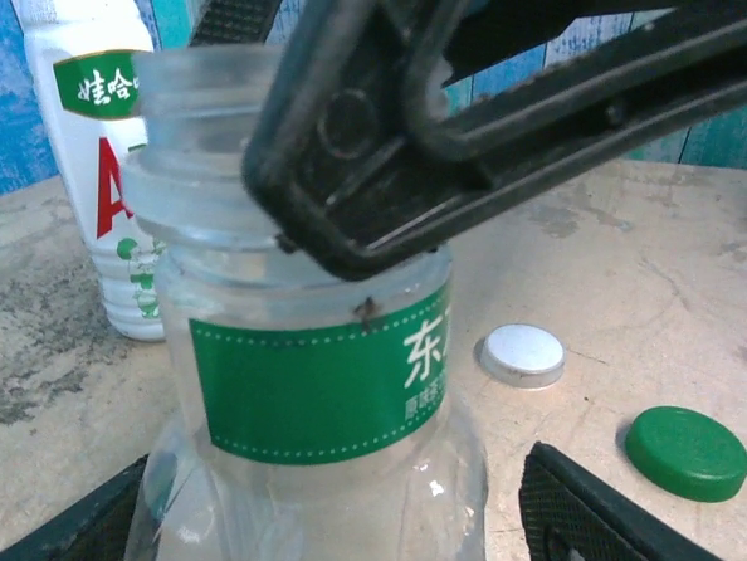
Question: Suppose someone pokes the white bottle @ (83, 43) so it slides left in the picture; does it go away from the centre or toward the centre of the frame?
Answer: away from the centre

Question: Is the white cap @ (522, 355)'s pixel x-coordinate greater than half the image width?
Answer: yes

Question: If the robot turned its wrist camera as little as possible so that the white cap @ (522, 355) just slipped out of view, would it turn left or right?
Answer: left

